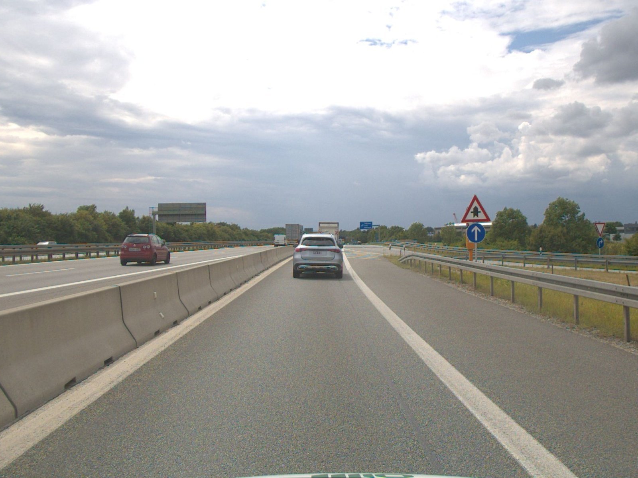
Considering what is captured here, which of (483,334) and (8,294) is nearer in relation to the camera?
(483,334)

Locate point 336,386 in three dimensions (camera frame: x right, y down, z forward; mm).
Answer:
(176, 1436, 6589)

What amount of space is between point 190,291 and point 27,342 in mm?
7391

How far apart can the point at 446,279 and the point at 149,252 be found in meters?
15.8

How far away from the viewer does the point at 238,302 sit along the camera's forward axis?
48.8ft

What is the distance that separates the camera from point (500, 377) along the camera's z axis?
7.07m

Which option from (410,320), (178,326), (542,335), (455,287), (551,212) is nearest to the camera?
(542,335)

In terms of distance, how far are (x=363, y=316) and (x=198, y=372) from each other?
582cm

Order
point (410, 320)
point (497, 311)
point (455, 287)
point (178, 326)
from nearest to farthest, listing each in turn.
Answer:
point (178, 326)
point (410, 320)
point (497, 311)
point (455, 287)

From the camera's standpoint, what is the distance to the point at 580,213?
56628 millimetres

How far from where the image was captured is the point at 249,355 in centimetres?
840

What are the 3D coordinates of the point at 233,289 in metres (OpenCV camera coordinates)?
(-2.42, 1.37, 18.38)

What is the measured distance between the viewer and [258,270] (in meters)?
26.4

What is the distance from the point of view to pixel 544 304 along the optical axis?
14649 mm

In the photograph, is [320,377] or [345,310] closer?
[320,377]

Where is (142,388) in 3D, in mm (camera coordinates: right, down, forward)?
(-1782, 1437, 6520)

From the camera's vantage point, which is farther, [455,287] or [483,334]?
[455,287]

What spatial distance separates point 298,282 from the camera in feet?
70.9

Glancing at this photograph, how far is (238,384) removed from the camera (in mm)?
6633

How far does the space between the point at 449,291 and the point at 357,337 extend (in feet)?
29.2

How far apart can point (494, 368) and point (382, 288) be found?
1154 cm

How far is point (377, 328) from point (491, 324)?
2109mm

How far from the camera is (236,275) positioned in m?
20.3
